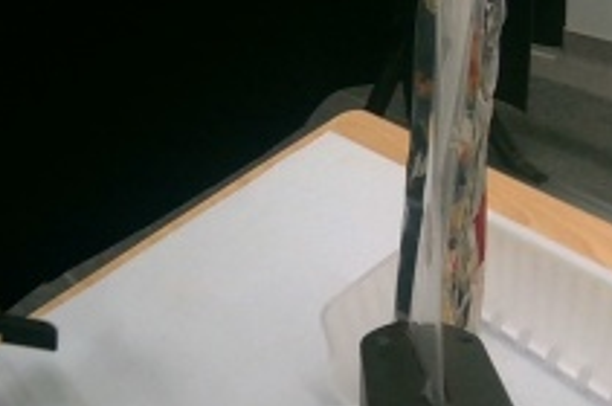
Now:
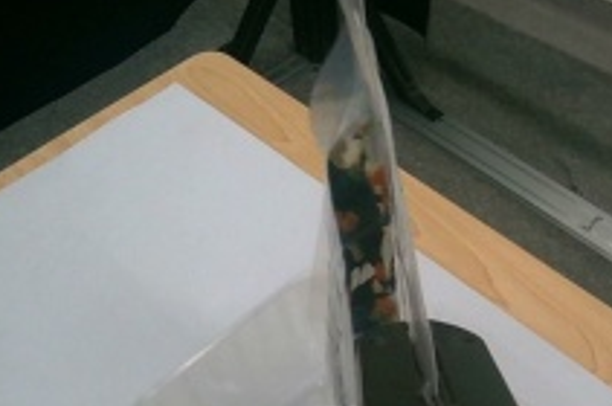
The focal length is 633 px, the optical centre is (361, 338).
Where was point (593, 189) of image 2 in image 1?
out of view
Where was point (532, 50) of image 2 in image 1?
out of view
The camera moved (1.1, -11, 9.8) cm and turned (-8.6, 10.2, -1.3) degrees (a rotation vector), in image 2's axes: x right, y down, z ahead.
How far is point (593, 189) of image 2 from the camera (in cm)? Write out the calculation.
In image 1: out of view, so can't triangulate
Depth ≈ 132.9 cm
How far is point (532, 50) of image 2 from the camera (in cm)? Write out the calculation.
In image 1: out of view, so can't triangulate
Depth ≈ 155.4 cm
